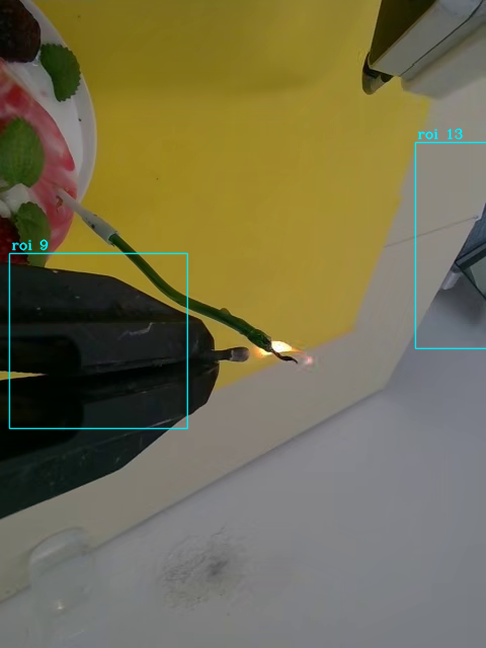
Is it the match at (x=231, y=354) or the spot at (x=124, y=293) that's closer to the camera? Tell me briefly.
Pretty sure it's the spot at (x=124, y=293).
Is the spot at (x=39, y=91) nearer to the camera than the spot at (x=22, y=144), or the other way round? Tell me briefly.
The spot at (x=22, y=144) is closest.
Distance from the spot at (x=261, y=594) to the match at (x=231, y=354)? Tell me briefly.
Around 64.1 cm, point to point.
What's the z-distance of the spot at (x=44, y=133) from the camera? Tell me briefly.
Estimated at 13.5 cm.
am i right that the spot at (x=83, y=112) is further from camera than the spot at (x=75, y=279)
yes
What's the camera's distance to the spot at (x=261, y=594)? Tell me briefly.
Roughly 61.0 cm.
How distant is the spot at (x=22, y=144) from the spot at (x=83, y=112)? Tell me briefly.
Somewhere around 6.8 cm.
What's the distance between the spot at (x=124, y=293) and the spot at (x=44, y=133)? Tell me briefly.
Estimated: 10.3 cm.
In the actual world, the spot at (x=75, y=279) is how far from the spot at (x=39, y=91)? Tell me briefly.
It comes to 13.8 cm.
